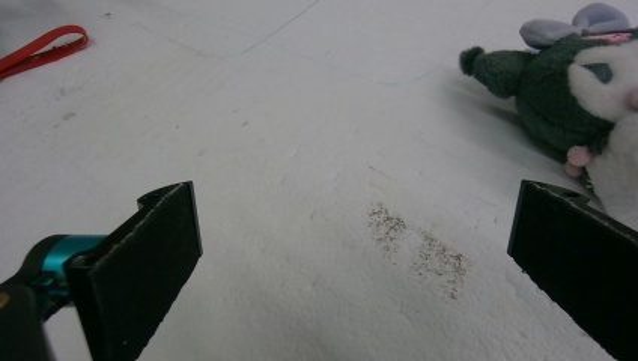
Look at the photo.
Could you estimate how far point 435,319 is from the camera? ~12.8 cm
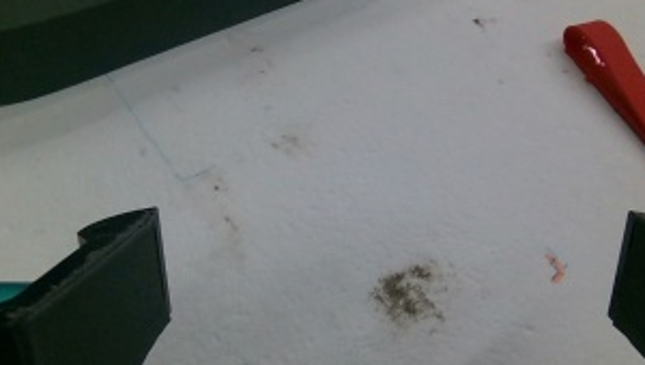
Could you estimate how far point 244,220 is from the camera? ~16.4 cm
